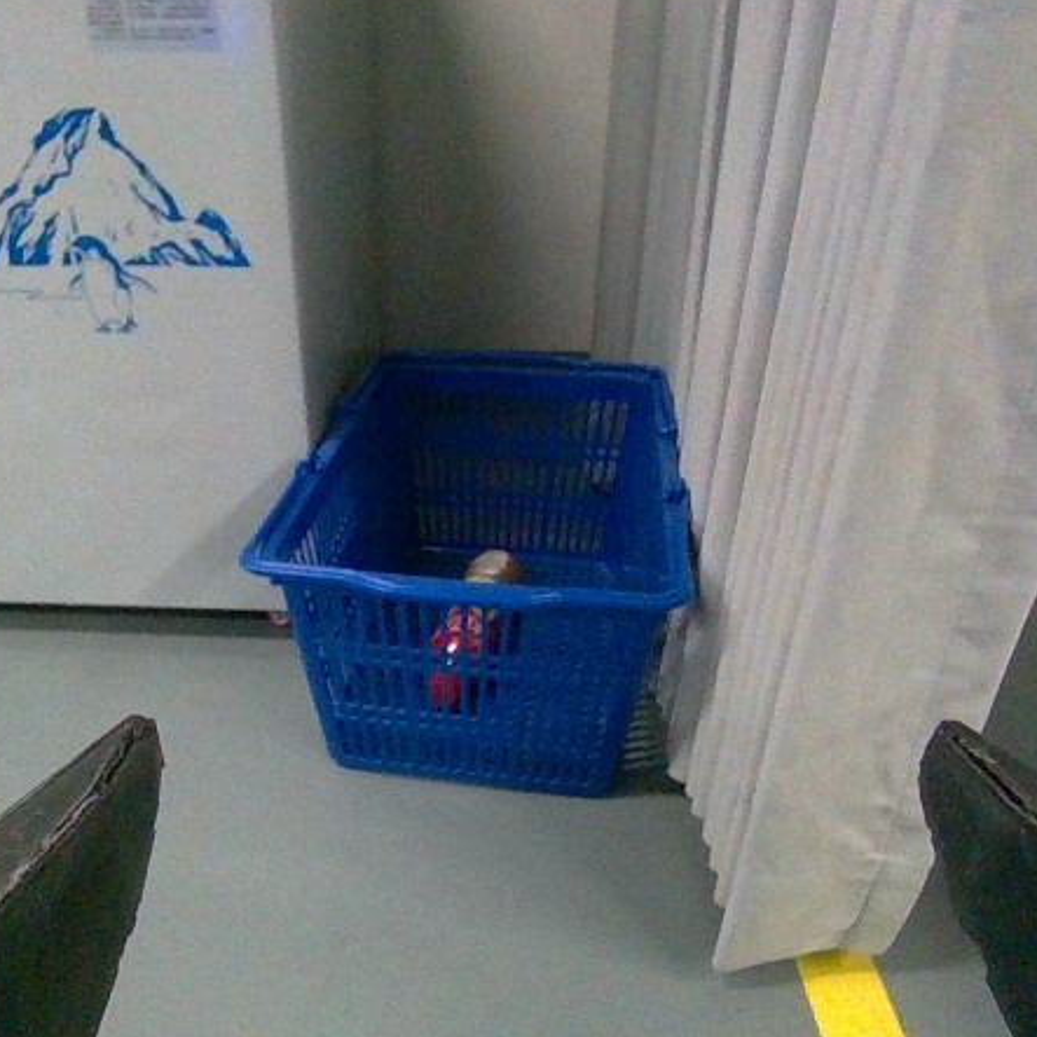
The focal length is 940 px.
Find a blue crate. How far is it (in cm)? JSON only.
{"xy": [340, 544], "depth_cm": 82.3}
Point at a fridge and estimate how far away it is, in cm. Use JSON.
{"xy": [43, 239], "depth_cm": 72.1}
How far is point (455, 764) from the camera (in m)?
0.798
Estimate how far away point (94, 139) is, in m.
0.682
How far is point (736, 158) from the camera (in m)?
0.600
